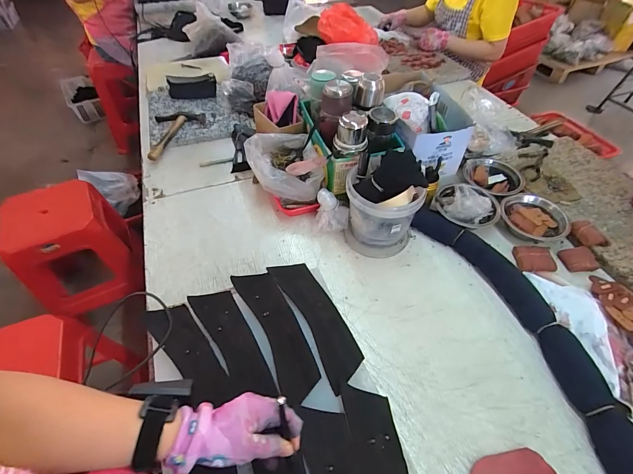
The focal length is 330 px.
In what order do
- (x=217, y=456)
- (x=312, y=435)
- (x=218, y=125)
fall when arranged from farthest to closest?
(x=218, y=125) > (x=312, y=435) > (x=217, y=456)

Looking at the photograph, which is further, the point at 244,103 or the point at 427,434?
the point at 244,103

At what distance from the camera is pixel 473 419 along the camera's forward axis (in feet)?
1.681

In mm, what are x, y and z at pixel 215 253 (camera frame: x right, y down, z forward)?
(-223, 37, 724)

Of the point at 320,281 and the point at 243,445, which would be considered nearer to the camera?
the point at 243,445

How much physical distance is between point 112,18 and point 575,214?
2334 millimetres

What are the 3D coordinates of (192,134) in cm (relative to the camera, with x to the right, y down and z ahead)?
(-38.4, -31.8, 101.9)

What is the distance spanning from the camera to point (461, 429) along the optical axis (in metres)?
0.503

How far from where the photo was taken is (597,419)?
1.625 feet

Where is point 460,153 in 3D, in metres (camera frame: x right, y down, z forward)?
(0.343, -0.200, 0.782)

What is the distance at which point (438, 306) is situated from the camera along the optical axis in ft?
2.097

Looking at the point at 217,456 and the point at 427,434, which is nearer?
the point at 217,456

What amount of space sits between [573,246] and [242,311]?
71.1 centimetres

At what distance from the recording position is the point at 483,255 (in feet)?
2.289

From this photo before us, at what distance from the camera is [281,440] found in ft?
1.221

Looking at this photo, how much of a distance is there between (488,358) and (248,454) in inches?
17.19

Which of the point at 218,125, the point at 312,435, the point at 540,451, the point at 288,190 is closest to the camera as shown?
the point at 312,435

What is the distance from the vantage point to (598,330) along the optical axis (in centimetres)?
56.7

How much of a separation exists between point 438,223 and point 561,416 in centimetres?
40.1

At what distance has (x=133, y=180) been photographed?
1778 mm

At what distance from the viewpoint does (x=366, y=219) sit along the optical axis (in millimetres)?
661

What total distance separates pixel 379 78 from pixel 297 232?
0.383 m

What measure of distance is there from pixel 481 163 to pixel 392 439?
2.338 ft
